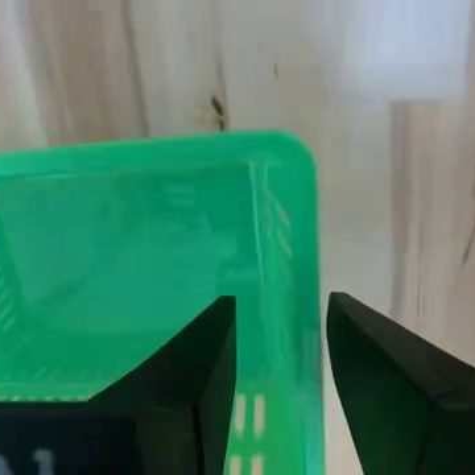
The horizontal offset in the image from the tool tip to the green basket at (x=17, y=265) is 91mm to the left.
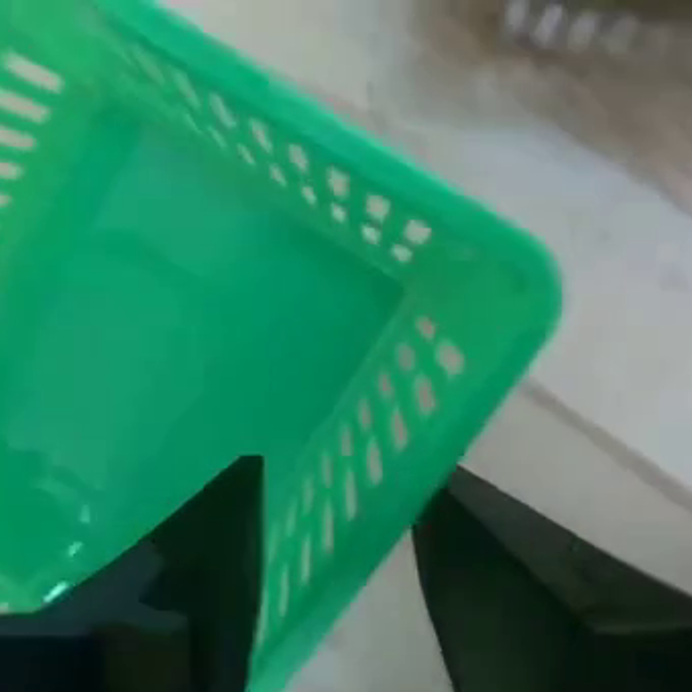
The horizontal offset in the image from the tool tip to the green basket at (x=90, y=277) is 53mm to the left.
